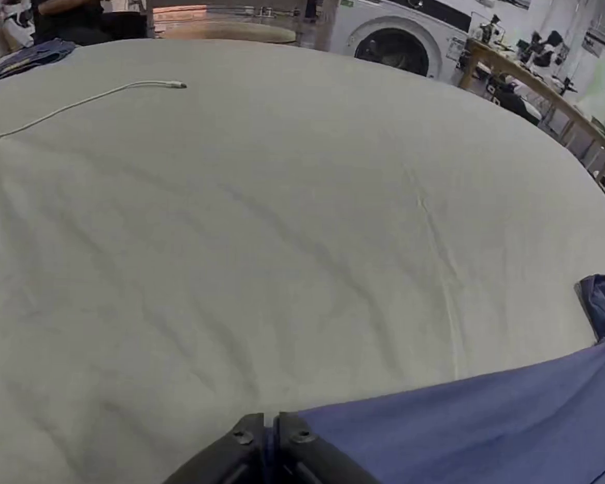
Input: How much depth separates pixel 59,425 from pixel 359,344?
Output: 7.8 cm.
Input: How much depth separates pixel 390,231 from pixel 480,186?
Output: 10.6 cm.
